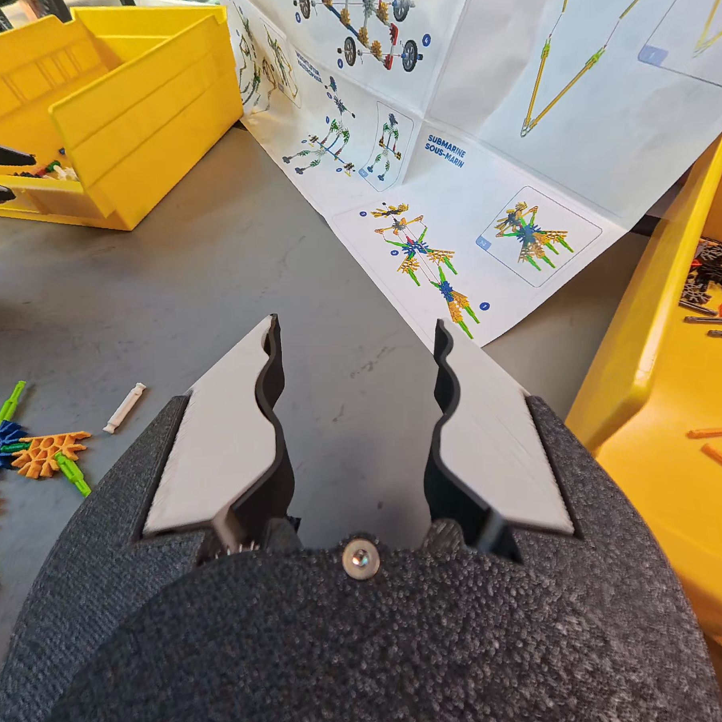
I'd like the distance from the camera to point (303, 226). 0.298 metres.
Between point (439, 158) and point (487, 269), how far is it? 0.120 metres.
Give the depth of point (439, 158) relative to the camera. 0.281 metres.
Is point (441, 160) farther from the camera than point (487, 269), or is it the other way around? Point (441, 160).
